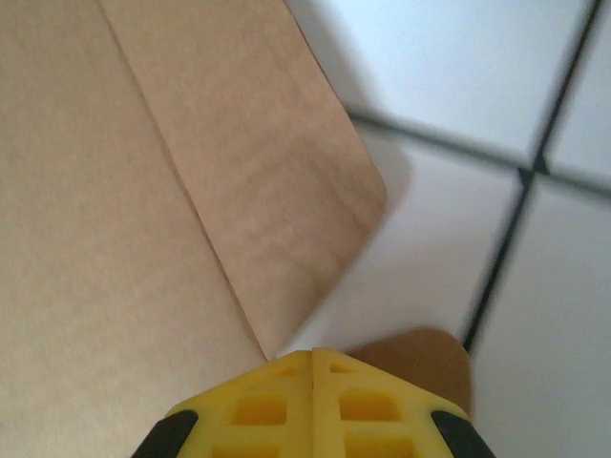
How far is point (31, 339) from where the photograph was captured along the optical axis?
4.50 inches

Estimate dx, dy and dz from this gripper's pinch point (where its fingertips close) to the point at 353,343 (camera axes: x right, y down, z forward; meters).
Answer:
(0.010, -0.006, 0.002)

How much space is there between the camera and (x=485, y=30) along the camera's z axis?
91mm

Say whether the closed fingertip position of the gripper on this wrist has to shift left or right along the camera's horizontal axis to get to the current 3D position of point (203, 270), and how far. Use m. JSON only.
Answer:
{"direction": "left", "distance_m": 0.030}

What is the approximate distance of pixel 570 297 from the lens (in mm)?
86

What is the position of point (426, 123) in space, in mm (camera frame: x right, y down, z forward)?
(30, -27, 93)

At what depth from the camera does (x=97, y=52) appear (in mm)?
113

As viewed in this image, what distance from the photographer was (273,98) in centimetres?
10.0

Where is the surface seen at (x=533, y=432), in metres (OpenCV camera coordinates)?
(0.053, 0.046, 0.086)

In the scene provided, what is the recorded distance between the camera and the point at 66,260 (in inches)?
4.44

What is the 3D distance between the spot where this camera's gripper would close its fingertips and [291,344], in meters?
0.009

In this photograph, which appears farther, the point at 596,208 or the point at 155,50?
the point at 155,50

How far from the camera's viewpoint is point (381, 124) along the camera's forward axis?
0.096 metres

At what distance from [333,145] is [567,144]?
0.179ft

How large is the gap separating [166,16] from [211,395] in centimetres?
10.3

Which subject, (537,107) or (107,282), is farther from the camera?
(107,282)

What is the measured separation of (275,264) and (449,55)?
68 millimetres

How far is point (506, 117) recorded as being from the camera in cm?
9.0

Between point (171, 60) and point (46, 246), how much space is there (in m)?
0.068

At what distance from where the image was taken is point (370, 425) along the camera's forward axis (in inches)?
2.33

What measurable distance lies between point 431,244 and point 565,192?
0.033 metres

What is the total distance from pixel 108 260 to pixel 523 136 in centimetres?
11.6

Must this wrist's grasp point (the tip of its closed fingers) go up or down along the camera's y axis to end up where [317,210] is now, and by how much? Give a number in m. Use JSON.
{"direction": "up", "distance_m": 0.040}

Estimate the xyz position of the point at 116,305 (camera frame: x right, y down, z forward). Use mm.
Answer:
(-55, 21, 109)
